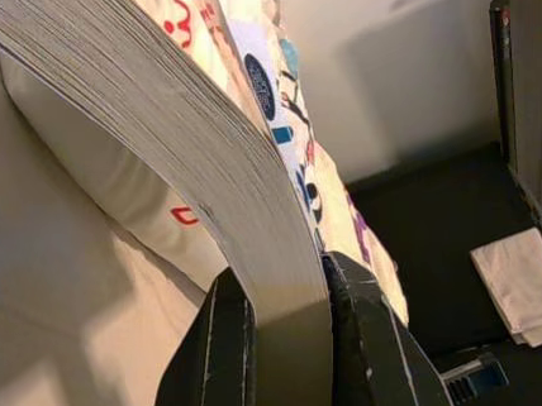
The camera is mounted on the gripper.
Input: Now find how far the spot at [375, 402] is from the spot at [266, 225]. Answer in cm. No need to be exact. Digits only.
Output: 3
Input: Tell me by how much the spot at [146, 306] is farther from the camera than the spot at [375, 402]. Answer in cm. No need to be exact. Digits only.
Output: 23
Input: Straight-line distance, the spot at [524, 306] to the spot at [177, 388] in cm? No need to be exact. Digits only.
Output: 125
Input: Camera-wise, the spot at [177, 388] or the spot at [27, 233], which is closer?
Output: spot at [177, 388]
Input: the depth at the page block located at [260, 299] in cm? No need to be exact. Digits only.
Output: 8
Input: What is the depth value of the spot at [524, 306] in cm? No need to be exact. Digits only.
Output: 116
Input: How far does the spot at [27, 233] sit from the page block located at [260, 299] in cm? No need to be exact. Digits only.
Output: 18
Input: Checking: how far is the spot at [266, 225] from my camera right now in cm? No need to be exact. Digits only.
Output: 8
